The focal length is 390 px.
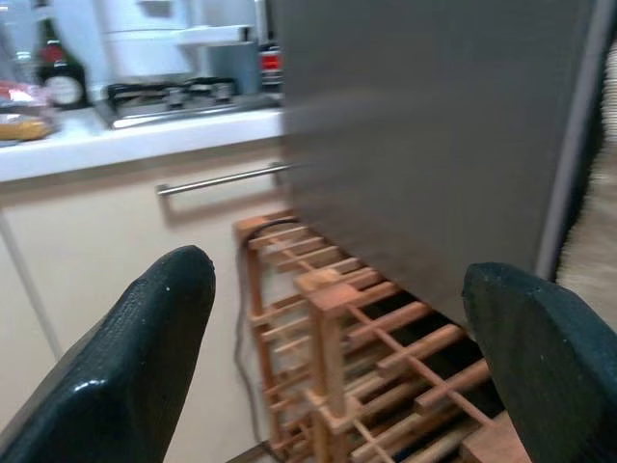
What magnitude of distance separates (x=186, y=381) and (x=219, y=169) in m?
0.54

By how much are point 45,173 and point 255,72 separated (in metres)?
0.45

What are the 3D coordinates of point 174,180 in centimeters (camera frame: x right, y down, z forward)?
(-19.3, -7.6, 56.4)

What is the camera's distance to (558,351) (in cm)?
6.7

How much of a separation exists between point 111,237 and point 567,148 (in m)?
0.53

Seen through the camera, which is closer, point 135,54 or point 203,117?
point 203,117

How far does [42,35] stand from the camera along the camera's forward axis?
0.81 meters

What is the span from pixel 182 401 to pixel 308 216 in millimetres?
522

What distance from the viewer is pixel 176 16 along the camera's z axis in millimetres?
832

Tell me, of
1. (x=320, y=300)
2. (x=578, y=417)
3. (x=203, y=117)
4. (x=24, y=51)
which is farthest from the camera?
(x=24, y=51)

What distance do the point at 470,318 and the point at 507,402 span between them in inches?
0.82

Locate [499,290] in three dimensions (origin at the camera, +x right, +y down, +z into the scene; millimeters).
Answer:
(41, 12, 84)

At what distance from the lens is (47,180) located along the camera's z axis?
0.49 m

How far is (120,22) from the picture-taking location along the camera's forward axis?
31.45 inches

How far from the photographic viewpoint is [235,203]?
628 mm

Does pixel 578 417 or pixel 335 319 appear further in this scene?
pixel 335 319

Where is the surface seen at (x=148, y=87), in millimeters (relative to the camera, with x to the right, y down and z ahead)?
(-284, -260, 700)

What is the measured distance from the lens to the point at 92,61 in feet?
2.87

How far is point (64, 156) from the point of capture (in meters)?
0.49

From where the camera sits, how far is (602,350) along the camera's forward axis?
2.45 inches

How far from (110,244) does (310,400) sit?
1.134 feet

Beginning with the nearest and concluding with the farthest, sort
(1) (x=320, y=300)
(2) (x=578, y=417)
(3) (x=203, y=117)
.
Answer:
(2) (x=578, y=417), (1) (x=320, y=300), (3) (x=203, y=117)
